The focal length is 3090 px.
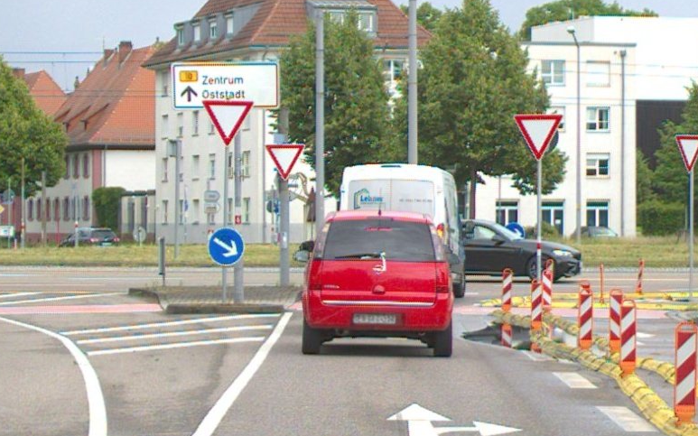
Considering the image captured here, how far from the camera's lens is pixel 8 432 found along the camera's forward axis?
856 inches

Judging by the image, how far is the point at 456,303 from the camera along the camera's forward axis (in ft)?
111

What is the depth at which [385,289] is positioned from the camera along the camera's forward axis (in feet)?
111

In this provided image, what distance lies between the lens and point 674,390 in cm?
2589
